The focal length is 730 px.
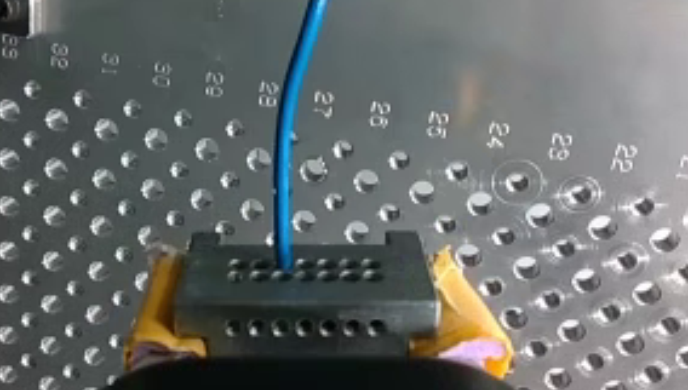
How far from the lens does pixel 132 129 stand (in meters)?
0.267

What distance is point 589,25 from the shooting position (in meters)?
0.233

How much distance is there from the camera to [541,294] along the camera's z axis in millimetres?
265

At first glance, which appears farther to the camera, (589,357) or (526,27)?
(589,357)

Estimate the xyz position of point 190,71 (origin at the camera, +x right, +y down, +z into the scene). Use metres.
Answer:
(-0.055, -0.044, 0.257)

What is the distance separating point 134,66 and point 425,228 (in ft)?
0.394

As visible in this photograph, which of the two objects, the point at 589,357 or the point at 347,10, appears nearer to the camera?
the point at 347,10

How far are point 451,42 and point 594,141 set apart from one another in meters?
0.057

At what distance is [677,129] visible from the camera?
0.239m

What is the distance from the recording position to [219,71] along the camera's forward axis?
0.255m

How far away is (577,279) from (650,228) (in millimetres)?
29

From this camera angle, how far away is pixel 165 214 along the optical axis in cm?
27.7

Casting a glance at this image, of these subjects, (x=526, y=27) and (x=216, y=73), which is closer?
(x=526, y=27)

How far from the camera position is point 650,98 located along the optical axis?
0.779ft

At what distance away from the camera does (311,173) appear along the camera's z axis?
0.863ft

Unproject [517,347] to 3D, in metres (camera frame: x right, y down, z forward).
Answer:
(0.063, 0.055, 0.272)

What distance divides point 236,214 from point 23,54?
99mm

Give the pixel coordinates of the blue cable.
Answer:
[306, 44]
